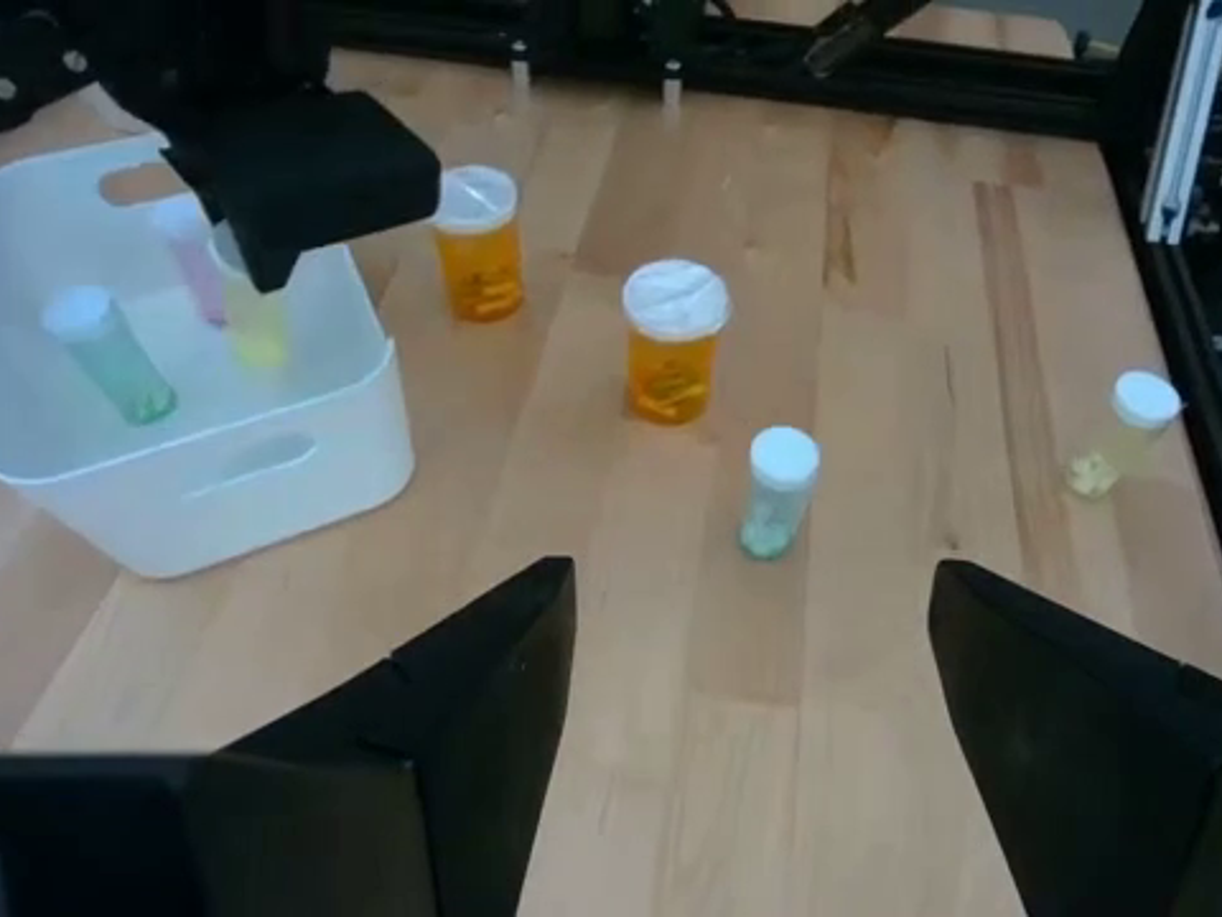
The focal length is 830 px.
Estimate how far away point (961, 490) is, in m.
0.387
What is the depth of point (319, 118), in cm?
25.6
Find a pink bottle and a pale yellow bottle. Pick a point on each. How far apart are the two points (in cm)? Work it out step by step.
Pink bottle: pixel (174, 215), depth ≈ 37.4 cm
Pale yellow bottle: pixel (1146, 403), depth ≈ 34.2 cm
Gap across the image ≈ 43.6 cm
Depth gap = 37.4 − 34.2 = 3.2 cm
Distance = √(gap across the image² + depth gap²) = √(43.6² + 3.2²) = 43.7 cm
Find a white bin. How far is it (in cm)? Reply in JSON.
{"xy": [276, 454], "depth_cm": 30.4}
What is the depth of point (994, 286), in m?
0.478
